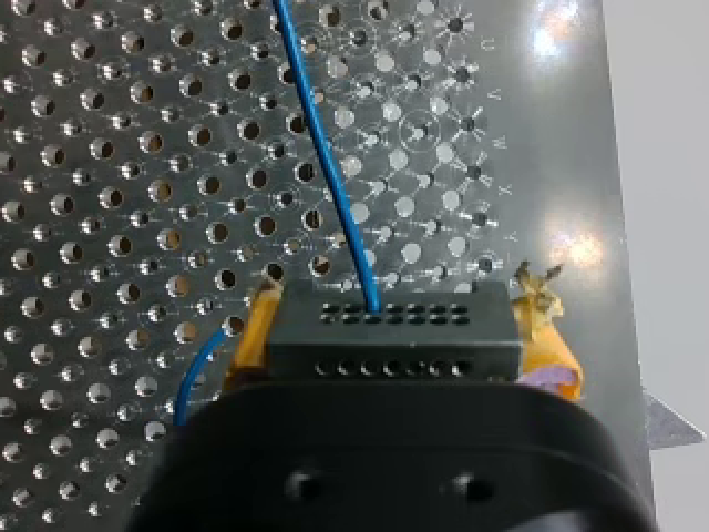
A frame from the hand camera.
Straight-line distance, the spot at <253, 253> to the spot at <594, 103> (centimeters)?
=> They're about 16.7 centimeters apart.
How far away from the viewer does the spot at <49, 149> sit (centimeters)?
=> Maybe 29.2 centimeters.
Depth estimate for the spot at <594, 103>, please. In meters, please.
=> Around 0.297 meters.
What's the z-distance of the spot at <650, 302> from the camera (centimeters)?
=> About 31.0 centimeters from the camera.
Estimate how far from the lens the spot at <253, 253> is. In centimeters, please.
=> 29.9 centimeters.
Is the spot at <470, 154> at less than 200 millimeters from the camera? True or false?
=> False
